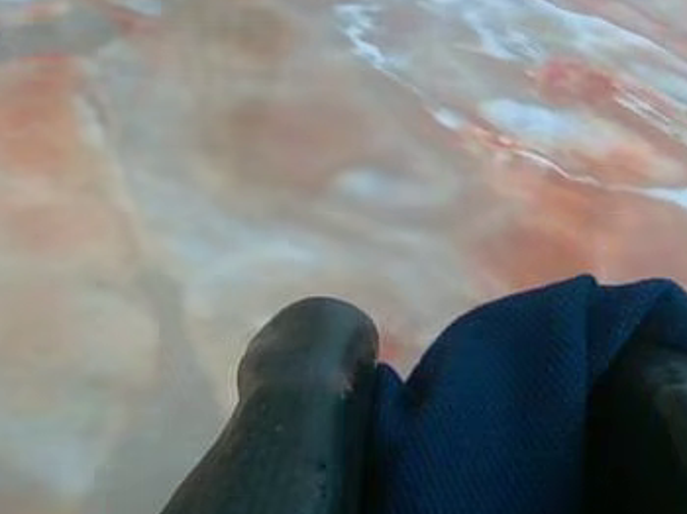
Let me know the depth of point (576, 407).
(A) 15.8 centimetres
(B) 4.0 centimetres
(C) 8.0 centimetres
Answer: C
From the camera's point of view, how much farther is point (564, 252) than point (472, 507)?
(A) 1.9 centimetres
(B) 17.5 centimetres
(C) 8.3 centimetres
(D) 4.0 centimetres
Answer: B
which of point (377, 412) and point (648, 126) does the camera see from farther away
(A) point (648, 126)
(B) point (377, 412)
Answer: A
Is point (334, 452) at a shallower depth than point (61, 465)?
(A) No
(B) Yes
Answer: B
